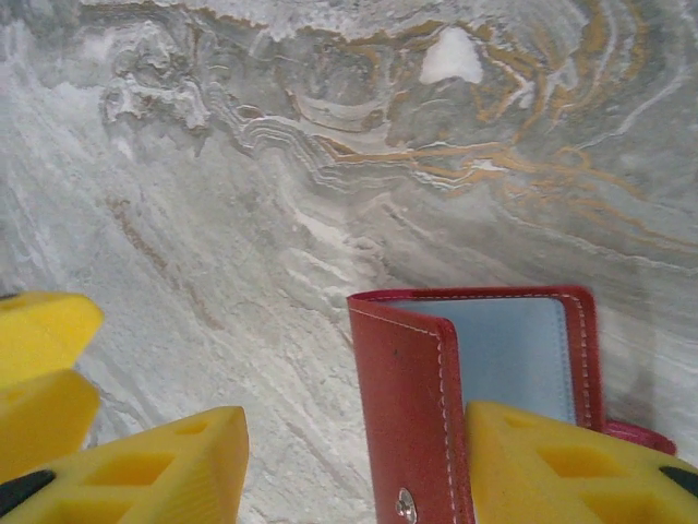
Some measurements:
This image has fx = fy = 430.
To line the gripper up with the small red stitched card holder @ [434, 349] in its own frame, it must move 0.018 m up.
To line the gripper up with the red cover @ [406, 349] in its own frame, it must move 0.012 m up.
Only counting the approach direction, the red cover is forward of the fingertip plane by 0.011 m.
